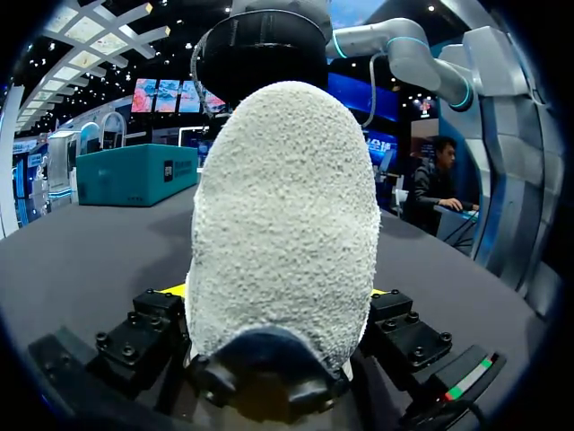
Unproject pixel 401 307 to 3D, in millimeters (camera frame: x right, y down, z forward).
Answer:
(54, 42, 65)

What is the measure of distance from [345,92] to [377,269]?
2.861m

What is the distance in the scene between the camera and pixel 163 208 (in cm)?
35.1

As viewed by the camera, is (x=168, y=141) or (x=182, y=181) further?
(x=168, y=141)

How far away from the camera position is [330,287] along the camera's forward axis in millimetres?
51

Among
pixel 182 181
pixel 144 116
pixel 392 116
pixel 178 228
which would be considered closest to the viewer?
pixel 178 228

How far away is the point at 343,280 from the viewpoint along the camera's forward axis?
0.052 meters

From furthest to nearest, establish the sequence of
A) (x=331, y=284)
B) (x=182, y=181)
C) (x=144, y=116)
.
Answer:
(x=144, y=116)
(x=182, y=181)
(x=331, y=284)

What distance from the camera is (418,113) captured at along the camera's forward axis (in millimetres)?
2868

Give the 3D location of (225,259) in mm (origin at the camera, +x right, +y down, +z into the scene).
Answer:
(-16, 13, 52)

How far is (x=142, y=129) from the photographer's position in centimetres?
363.1

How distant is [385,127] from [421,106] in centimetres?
126.0

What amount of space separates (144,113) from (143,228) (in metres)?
5.418

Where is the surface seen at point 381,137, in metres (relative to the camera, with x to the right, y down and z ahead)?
(1.652, -1.262, 2.613)

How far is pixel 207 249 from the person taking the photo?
53 millimetres

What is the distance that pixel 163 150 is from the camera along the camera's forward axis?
38.5 centimetres

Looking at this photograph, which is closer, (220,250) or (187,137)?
(220,250)

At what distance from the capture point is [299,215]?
0.053m

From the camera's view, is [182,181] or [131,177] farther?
[182,181]

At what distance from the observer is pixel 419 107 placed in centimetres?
279.8

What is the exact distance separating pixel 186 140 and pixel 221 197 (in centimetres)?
524.1

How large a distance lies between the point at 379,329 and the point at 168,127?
5.428 metres

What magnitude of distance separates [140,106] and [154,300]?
571.4 cm
